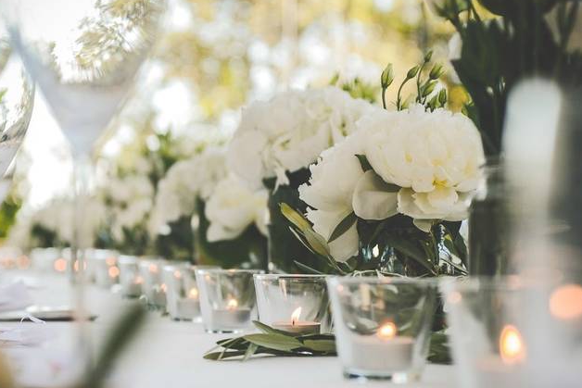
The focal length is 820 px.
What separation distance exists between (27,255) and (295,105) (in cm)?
443

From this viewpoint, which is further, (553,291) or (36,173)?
(36,173)

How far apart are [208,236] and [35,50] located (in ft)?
3.28

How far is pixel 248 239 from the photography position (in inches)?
61.5

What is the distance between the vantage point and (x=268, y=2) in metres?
10.6

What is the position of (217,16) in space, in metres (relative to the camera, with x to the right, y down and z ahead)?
(-0.95, -2.30, 10.65)

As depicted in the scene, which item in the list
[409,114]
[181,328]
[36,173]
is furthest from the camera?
[36,173]

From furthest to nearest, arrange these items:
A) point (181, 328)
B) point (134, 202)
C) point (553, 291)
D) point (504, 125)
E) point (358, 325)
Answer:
point (134, 202) > point (181, 328) > point (504, 125) > point (358, 325) > point (553, 291)

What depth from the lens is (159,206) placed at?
82.0 inches

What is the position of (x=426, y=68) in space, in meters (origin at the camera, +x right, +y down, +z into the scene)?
(0.17, -0.16, 1.06)

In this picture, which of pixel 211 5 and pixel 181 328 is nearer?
pixel 181 328

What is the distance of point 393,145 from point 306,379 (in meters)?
0.30

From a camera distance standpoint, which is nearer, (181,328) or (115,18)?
(115,18)

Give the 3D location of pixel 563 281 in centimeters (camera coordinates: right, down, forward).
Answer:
(14, 4, 42)

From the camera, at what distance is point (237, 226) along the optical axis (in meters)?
1.51

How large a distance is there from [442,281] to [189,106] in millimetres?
9985

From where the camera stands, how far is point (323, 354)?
2.48ft

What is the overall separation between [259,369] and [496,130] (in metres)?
0.29

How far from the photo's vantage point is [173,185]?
6.59 ft

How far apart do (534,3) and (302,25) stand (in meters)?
9.79

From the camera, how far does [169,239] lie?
217 cm

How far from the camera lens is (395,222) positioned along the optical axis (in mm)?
893

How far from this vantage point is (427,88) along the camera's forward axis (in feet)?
3.43
